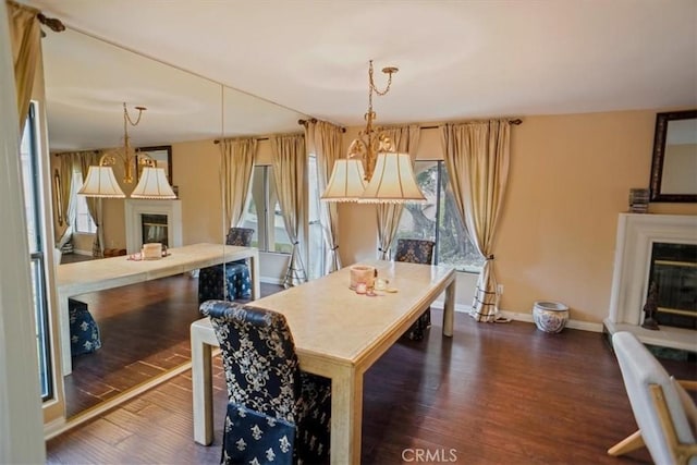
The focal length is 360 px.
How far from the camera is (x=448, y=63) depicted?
259cm

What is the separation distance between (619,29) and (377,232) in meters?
3.44

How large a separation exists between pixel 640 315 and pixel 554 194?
152cm

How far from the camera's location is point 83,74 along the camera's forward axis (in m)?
2.48

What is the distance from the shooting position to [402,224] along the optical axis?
501 cm

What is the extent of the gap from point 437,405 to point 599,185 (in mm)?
3058

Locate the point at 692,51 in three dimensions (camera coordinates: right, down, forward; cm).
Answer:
(217, -114, 231)

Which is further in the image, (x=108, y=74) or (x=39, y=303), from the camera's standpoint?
(x=108, y=74)

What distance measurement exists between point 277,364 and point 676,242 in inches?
163

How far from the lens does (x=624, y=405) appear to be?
2.65 m

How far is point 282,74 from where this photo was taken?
2943mm

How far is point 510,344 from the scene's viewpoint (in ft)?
12.2

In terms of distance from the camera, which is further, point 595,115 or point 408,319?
point 595,115

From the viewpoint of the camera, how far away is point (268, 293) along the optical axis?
14.3 ft

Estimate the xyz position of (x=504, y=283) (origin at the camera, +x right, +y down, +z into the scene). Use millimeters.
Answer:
(1917, 628, 4477)

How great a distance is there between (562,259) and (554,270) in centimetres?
15

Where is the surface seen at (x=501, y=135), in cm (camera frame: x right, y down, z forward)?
(178, -113, 425)

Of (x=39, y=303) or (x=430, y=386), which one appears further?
(x=430, y=386)

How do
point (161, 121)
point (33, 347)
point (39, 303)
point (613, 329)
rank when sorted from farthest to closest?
point (613, 329) > point (161, 121) > point (39, 303) > point (33, 347)

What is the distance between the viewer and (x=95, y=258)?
8.80ft

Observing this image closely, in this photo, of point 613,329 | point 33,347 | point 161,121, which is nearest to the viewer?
point 33,347

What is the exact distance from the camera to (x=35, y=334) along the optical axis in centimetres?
80

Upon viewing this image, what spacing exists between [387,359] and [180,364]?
1787 mm
